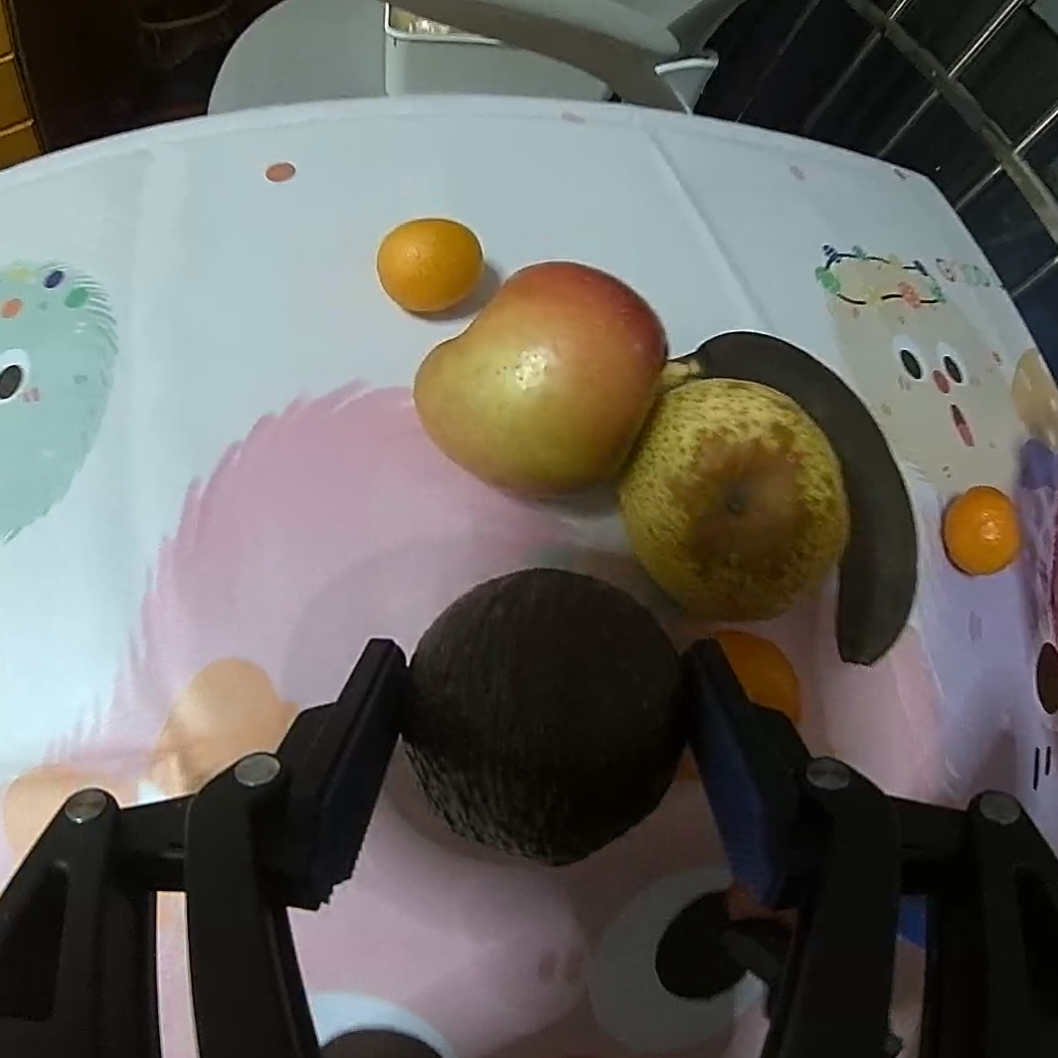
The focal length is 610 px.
1. what's the real distance the red-green apple located at (543, 379) to the cartoon-print cloth located at (139, 443)
In meters, please.
about 0.126 m
2. Estimate the red-green apple located at (543, 379)'s real width, not how big it looks in the image. In meters, please.
about 0.063 m
3. Who is nearer to the camera, the small tangerine located at (430, 264) or the red-green apple located at (543, 379)?
the red-green apple
4. What's the distance from my viewpoint to the yellow pear located at (737, 503)? In meters, please.
about 0.152 m
5. Depth-wise, which is further back, the grey chair located at (538, 15) or the cartoon-print cloth located at (139, 443)?
the grey chair
